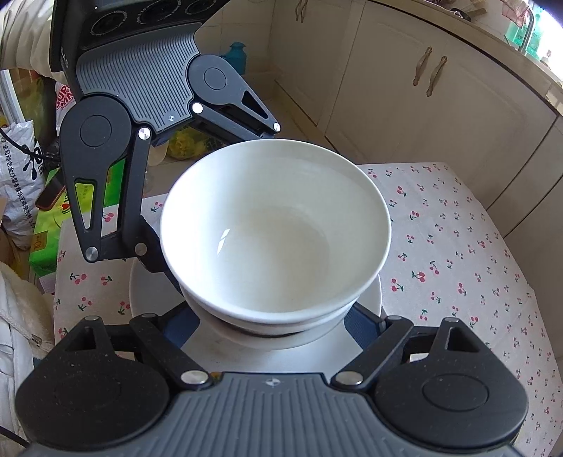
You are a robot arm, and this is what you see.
Estimate the distance between the camera and the surface at column 171, row 83. [centimeters] Tell me briefly.
12.4 cm or so.
Compared with the surface at column 124, row 50, is the surface at column 476, row 289 farther from the camera? (Y/N)
Y
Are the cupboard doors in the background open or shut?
The cupboard doors are shut.
Please tell me whether the teal bottle at column 236, row 52 or the surface at column 424, row 202 is farther from the camera. Answer in a sentence.
I'd go with the teal bottle at column 236, row 52.
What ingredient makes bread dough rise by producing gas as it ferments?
Yeast
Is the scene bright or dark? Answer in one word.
Bright
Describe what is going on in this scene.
A black gripper is holding a white bowl-shaped dish above a white plate. The plate rests on a surface covered with a small floral pattern, and there are pale cupboards and assorted household items in the background.
